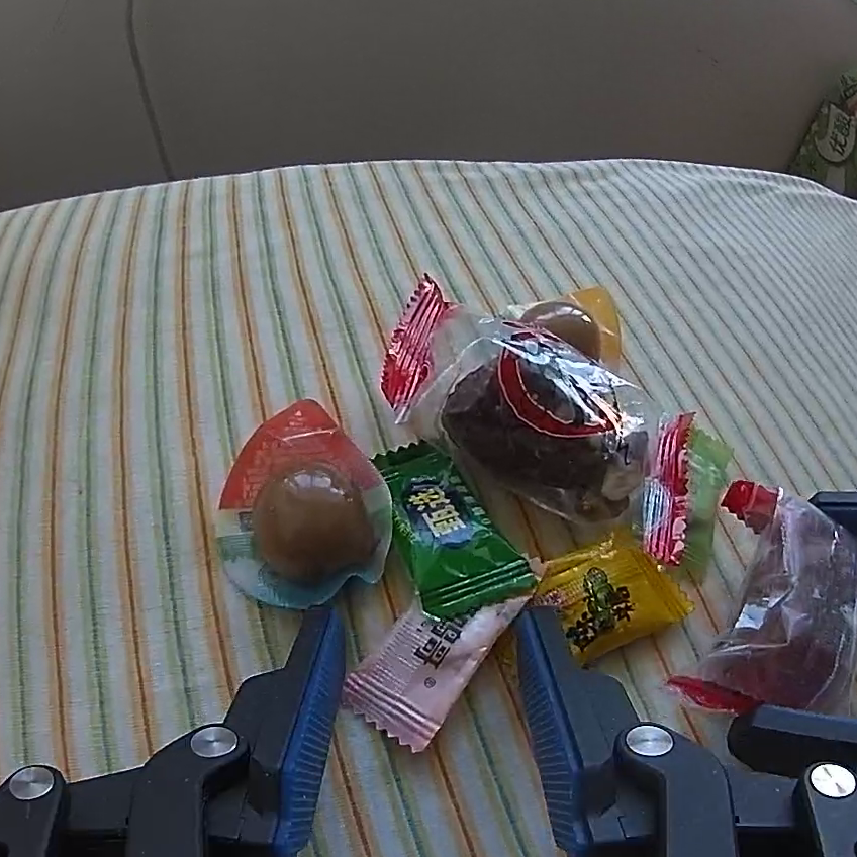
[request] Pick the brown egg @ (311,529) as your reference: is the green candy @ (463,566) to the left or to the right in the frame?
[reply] Right
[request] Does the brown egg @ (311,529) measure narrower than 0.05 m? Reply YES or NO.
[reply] YES
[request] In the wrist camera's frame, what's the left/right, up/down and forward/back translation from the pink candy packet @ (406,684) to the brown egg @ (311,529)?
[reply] Left by 0.019 m, up by 0.031 m, forward by 0.006 m
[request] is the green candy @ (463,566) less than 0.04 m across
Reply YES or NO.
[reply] YES
